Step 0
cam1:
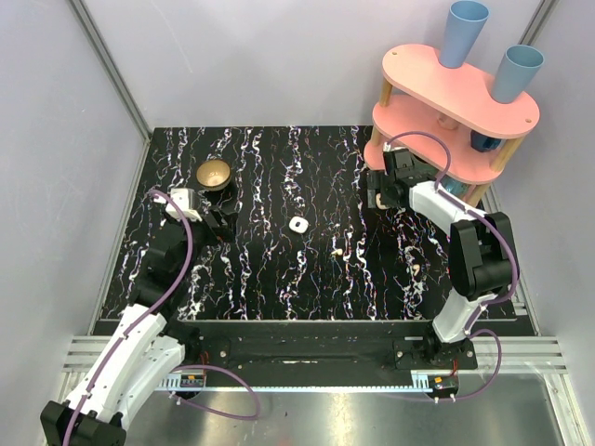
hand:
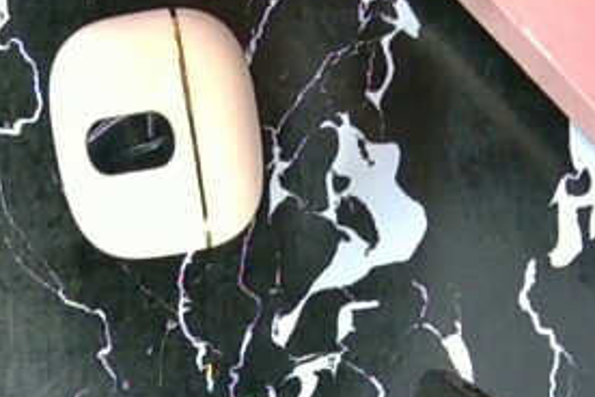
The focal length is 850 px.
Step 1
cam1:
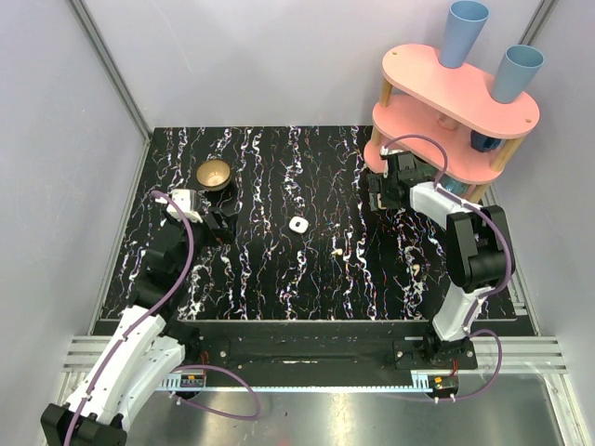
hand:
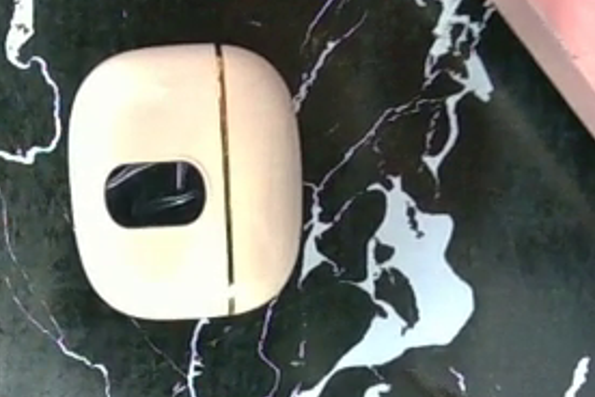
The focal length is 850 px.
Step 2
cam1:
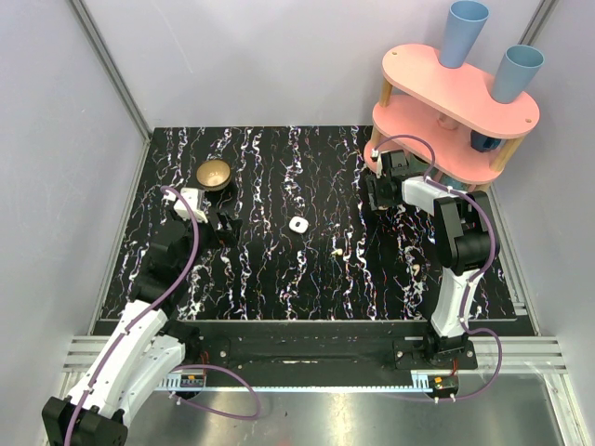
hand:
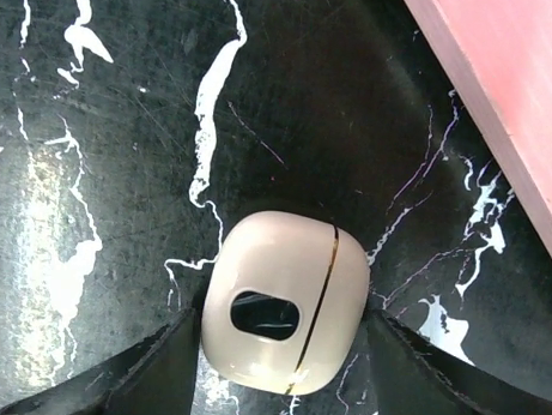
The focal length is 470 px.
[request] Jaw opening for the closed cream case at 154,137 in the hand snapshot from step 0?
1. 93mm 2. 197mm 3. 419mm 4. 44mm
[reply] 4
